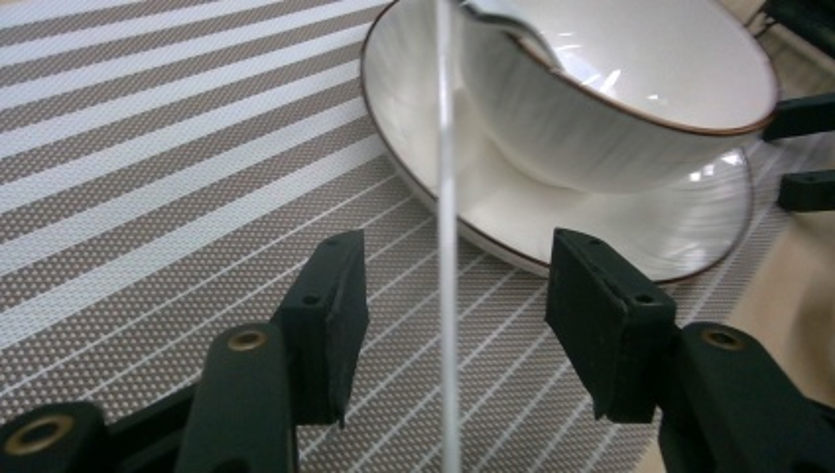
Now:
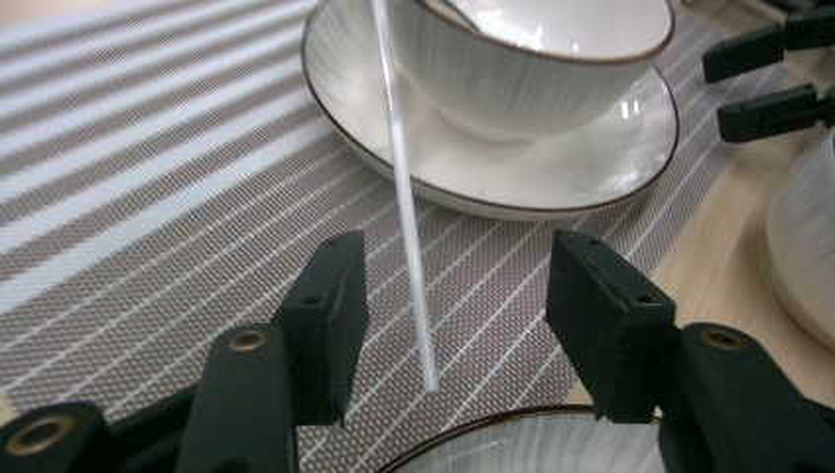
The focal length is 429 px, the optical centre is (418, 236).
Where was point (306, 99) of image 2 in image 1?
[358, 113]
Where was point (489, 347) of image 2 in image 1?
[538, 424]
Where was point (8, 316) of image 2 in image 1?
[11, 344]
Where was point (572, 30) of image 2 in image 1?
[649, 75]
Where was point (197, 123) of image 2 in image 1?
[235, 130]
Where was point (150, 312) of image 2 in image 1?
[172, 352]
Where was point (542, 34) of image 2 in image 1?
[618, 79]
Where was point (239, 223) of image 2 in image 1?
[275, 253]
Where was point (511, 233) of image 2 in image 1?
hidden
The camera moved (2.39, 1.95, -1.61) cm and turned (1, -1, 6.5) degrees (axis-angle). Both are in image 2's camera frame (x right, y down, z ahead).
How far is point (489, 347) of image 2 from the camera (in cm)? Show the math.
In image 1: (538, 424)
Lens distortion: small
Without the rotation = (538, 424) rotated by (-1, 1, -6.5) degrees = (568, 419)
Disparity in x = 568 − 489 = 79 px
Pixels from centre = 568 − 418 = 150 px
Depth = (focal length × move right − pixels from centre × move ahead) ÷ disparity = (429 × 2.39 − 150 × (-1.61)) ÷ 79 = (1025.31 − (-241.5)) ÷ 79 = 1266.81 ÷ 79 = 16.0 cm
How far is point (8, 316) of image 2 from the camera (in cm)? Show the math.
In image 1: (11, 344)
Lens distortion: small
Without the rotation = (11, 344) rotated by (-1, 1, -6.5) degrees = (38, 395)
Disparity in y = 395 − 316 = 79 px
Pixels from centre = 395 − 236 = 159 px
Depth = (focal length × move down − pixels from centre × move ahead) ÷ disparity = (429 × 1.95 − 159 × (-1.61)) ÷ 79 = (836.55 − (-255.99)) ÷ 79 = 1092.54 ÷ 79 = 13.8 cm
